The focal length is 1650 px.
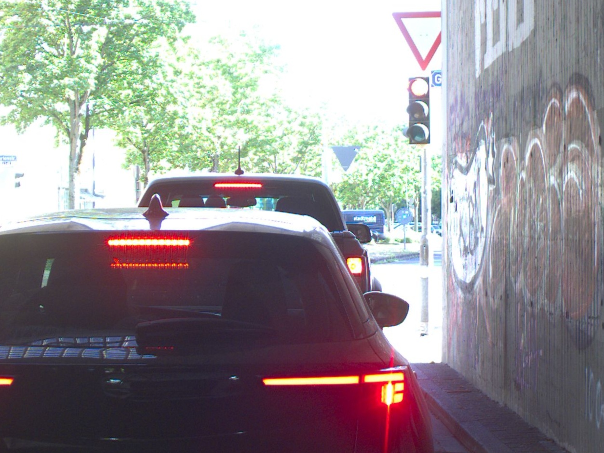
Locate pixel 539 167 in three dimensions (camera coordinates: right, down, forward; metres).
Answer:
(1.63, -0.40, 11.32)

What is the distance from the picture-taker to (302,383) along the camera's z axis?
15.3 feet

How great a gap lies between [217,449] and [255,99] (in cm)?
7417

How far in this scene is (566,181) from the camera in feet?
33.8

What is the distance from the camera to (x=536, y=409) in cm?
1154

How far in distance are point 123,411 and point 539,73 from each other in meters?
7.24

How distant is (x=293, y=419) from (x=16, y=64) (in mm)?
54080

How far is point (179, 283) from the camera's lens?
4.85 m

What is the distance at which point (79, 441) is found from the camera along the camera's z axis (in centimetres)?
458

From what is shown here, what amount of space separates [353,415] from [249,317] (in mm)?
500

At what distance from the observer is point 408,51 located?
19909mm

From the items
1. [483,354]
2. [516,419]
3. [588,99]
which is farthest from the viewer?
[483,354]

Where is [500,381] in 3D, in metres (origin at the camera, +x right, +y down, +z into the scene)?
(1.58, 1.23, 13.15)

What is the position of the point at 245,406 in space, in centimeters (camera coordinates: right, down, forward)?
(-16, 50, 460)

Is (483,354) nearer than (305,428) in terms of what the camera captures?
No

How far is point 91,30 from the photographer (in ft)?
178

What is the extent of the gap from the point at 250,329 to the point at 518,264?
7517 mm

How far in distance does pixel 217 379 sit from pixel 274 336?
359 millimetres

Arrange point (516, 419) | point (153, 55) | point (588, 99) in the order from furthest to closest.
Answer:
point (153, 55)
point (516, 419)
point (588, 99)

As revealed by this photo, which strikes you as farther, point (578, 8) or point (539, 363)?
point (539, 363)

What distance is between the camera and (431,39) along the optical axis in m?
20.0

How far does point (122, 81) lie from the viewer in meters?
57.0
